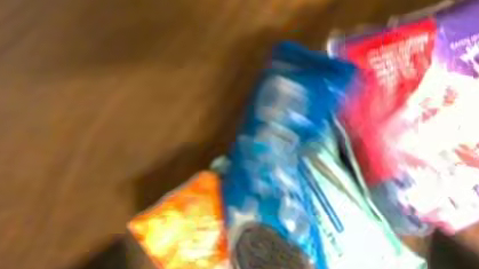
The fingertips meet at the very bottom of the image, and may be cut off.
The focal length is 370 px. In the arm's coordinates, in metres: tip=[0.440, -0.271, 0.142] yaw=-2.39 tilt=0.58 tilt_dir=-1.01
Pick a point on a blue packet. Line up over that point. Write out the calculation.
Blue packet: at (273, 232)
Spot straight below the gripper: (246, 220)
Gap right in the image ≈ 0.014 m
Gap up in the image ≈ -0.006 m
Image right, in the arm's axes = (cos(yaw), sin(yaw)) = (cos(-2.39), sin(-2.39)) = (-0.731, -0.683)
Image up, in the arm's axes = (-sin(yaw), cos(yaw)) = (0.683, -0.731)
Move = gap right · image right + gap up · image up = 0.014 · (-0.731, -0.683) + (-0.006) · (0.683, -0.731) = (-0.014, -0.005) m
New position = tip + move = (0.440, -0.271) + (-0.014, -0.005) = (0.426, -0.276) m
Distance to move = √((-0.014)² + (-0.005)²) = 0.015 m
Lined up before the move (within 0.02 m)? 0.015 < 0.02, so yes
